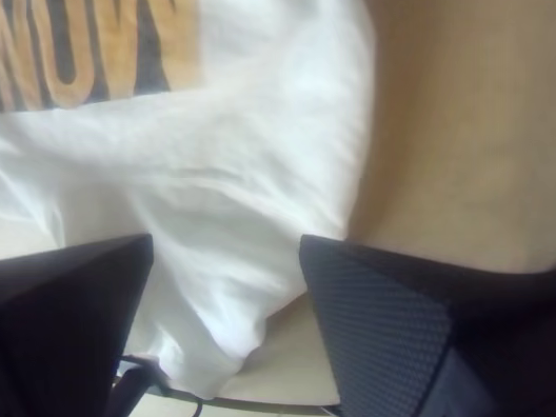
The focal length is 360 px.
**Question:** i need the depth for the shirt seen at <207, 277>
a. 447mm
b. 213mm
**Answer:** b.

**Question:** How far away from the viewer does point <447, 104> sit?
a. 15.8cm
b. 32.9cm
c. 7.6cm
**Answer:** a.

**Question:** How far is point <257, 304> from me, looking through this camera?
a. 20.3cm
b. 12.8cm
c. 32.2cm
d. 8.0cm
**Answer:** a.

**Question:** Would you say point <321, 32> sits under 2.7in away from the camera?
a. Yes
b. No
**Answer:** b.

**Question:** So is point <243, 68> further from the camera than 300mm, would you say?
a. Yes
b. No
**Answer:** b.

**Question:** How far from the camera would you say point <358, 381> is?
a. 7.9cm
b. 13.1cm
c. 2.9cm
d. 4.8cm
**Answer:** a.

